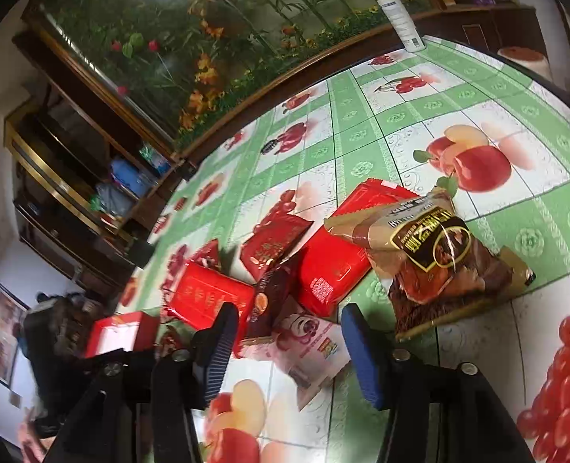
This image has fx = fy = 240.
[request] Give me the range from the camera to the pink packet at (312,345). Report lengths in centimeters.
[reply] 11.8
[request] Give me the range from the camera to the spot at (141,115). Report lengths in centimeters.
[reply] 124.8
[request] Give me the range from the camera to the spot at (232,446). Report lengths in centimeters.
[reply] 12.0
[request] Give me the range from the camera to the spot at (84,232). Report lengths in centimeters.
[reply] 294.4
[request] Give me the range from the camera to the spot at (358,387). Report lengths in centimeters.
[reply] 10.9
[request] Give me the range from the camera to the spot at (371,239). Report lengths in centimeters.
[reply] 11.4
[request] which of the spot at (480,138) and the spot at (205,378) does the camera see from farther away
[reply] spot at (480,138)
